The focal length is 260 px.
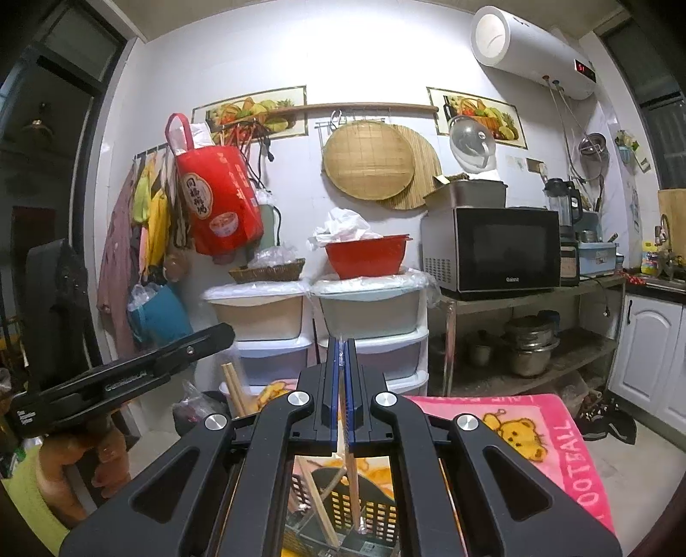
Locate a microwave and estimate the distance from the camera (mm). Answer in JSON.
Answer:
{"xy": [502, 253], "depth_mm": 701}

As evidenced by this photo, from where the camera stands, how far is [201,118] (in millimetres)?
996

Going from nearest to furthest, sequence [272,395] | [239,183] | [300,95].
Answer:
1. [272,395]
2. [239,183]
3. [300,95]

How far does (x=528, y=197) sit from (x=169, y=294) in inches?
70.57

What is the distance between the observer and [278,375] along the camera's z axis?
81.5 centimetres

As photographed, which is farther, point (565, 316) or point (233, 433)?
point (565, 316)

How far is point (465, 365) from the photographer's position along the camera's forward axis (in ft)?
3.301

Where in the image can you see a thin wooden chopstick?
(352, 476)

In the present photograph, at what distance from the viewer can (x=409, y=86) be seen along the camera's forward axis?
1008mm

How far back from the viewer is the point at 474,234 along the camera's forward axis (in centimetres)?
71.3

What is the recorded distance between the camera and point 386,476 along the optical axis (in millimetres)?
370

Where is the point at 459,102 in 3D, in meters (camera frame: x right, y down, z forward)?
(0.617, -0.930, 1.021)

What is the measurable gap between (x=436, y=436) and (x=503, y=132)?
1.550 metres

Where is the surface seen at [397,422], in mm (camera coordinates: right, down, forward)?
(17, 42, 69)

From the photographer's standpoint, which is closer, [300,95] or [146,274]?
[146,274]

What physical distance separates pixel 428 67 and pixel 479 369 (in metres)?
1.522

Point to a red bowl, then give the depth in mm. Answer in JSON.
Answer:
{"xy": [367, 257], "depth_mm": 778}

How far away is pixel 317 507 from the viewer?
218mm

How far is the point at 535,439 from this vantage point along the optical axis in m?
0.353

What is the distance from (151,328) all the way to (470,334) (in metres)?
1.364
